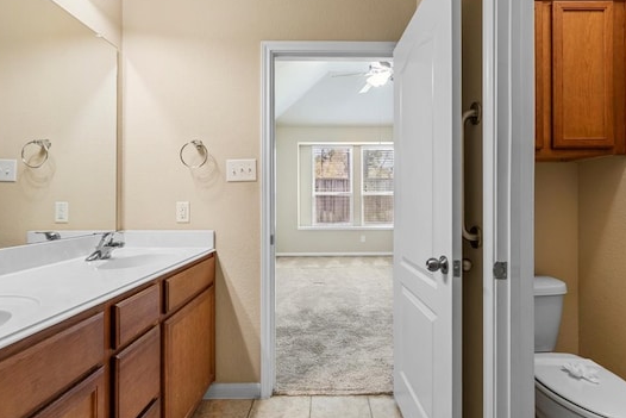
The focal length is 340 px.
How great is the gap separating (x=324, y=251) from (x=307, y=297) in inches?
114

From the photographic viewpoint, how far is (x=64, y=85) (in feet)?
5.55

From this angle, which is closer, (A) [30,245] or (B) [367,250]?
(A) [30,245]

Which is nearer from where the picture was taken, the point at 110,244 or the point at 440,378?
the point at 440,378

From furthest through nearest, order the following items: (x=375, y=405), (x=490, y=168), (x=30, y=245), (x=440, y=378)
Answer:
(x=375, y=405) → (x=30, y=245) → (x=440, y=378) → (x=490, y=168)

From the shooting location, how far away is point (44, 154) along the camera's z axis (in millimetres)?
1567

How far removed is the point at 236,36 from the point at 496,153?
168 centimetres

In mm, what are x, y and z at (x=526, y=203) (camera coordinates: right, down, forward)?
(623, -17, 955)

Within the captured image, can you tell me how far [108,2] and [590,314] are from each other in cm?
314

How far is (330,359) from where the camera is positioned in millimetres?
2397

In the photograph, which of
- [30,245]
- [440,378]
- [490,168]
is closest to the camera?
[490,168]

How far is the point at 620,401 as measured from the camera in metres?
1.12

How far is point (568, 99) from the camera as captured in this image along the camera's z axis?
1558 mm

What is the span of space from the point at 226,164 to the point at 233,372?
4.00 feet

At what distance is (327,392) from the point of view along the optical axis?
1984mm

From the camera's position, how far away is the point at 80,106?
1772mm

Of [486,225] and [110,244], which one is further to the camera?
[110,244]

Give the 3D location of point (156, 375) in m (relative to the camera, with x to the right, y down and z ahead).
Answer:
(-0.60, 0.64, 1.31)

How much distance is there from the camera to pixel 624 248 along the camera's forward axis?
5.19 ft

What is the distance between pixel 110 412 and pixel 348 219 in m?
6.07

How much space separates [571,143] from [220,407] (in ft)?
7.47

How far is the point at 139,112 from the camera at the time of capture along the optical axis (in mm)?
2044

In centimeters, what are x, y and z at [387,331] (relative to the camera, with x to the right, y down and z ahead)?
(66, 108, 292)
